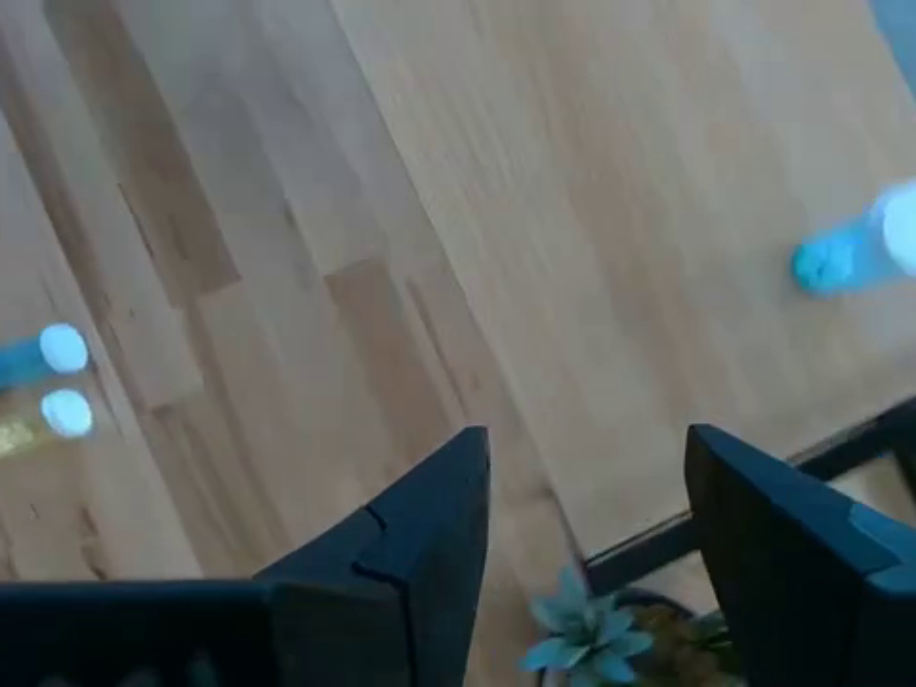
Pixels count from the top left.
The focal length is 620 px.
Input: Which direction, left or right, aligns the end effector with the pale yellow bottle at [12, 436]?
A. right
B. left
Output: B
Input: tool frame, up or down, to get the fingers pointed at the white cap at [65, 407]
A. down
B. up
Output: A
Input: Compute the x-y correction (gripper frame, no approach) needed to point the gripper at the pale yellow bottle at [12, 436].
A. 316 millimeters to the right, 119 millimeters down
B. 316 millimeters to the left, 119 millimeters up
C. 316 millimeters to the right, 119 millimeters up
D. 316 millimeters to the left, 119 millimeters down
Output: D
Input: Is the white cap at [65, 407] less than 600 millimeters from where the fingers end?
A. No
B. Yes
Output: B
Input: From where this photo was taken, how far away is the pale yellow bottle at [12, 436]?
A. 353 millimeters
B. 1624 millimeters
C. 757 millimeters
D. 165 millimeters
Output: A
